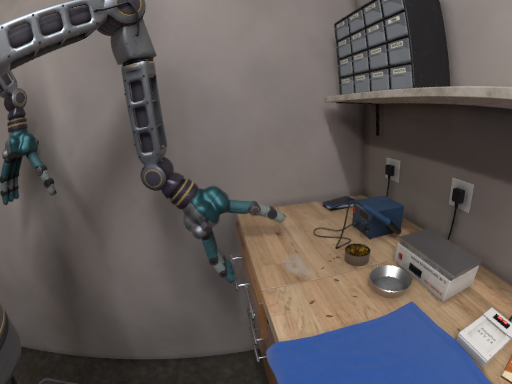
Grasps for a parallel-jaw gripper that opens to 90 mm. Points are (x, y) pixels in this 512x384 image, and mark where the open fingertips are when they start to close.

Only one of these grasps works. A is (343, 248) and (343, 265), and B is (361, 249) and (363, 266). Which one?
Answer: B

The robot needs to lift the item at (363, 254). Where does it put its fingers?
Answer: [[340, 255], [373, 258]]

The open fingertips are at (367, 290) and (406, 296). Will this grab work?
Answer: Yes

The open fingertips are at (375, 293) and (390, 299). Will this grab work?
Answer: No

